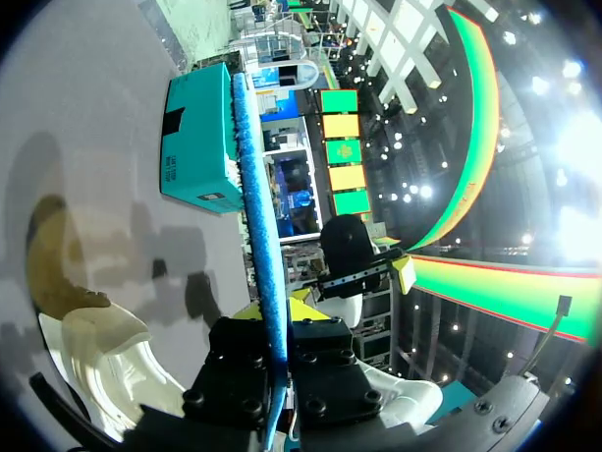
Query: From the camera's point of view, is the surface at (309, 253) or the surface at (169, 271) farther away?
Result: surface at (309, 253)
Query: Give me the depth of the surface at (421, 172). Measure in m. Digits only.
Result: 5.05
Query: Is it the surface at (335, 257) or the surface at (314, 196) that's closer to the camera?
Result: surface at (335, 257)
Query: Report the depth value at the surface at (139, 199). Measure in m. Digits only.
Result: 0.26
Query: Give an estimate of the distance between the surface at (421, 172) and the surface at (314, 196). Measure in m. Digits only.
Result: 3.38
